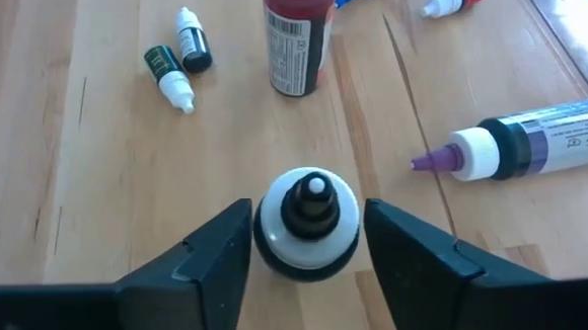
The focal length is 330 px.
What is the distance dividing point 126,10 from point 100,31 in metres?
0.025

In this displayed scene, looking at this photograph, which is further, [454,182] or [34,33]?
[34,33]

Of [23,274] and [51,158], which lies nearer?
[23,274]

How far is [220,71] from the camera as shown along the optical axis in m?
0.217

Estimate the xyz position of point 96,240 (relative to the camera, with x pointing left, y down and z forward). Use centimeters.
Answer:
(10.8, 4.1, 17.7)

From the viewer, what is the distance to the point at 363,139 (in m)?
0.200

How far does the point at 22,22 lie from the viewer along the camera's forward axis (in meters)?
0.235

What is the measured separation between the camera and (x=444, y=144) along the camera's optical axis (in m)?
0.199

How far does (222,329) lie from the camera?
0.072m

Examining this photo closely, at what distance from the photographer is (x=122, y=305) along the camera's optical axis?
3.4 centimetres

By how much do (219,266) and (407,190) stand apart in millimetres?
145

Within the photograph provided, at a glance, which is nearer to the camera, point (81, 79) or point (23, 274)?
point (23, 274)

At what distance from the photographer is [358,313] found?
16.6 cm

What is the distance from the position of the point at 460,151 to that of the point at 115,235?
191 mm

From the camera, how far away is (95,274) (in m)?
0.170

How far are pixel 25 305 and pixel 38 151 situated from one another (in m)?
0.210

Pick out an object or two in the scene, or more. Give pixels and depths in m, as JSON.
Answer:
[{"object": "purple-tipped bottle", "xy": [529, 136], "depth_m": 0.167}]

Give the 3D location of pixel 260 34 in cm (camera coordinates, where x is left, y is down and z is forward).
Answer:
(2.4, -9.1, 22.8)
